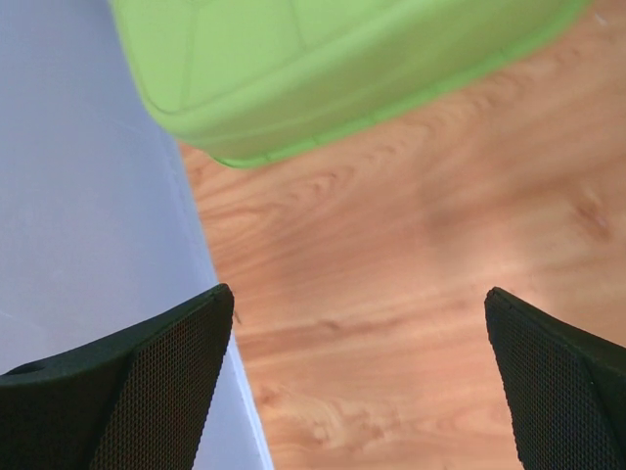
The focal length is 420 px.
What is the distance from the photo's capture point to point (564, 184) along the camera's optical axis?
24.9 centimetres

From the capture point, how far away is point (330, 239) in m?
0.348

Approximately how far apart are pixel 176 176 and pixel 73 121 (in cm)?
11.4

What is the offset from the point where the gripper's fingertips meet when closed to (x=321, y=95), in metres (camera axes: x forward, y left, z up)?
(0.130, 0.010, 0.111)

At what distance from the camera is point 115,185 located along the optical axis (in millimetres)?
443

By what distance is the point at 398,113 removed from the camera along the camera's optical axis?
0.305 m

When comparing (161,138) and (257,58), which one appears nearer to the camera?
(257,58)

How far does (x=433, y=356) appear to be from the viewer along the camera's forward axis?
1.008 ft

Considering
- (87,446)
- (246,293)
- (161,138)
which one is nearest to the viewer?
(87,446)

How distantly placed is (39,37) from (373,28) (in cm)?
35.1

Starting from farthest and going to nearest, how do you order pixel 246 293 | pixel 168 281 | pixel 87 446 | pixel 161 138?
pixel 161 138, pixel 168 281, pixel 246 293, pixel 87 446

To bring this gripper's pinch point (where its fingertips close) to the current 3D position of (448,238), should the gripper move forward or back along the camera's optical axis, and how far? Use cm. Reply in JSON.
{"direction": "forward", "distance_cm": 14.5}

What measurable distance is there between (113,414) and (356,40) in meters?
0.223

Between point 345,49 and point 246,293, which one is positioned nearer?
point 345,49

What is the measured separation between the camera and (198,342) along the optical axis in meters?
0.121

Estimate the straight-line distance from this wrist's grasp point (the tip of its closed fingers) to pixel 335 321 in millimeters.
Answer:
211

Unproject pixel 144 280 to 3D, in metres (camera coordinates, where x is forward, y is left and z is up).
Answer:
(0.438, 0.166, -0.045)

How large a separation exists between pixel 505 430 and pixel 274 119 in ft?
0.896

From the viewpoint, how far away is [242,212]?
1.303 feet

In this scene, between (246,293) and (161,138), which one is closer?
(246,293)

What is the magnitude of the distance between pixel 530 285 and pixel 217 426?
0.350 metres

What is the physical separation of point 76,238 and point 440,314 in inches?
12.69

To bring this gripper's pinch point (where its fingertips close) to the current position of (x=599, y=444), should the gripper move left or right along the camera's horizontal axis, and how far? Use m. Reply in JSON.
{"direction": "right", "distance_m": 0.036}

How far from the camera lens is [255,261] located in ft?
1.293

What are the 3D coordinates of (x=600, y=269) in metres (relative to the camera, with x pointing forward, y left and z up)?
(0.242, -0.178, -0.021)

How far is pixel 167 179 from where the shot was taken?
0.500 metres

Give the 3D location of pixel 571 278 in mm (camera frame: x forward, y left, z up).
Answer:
(251, -165, -28)
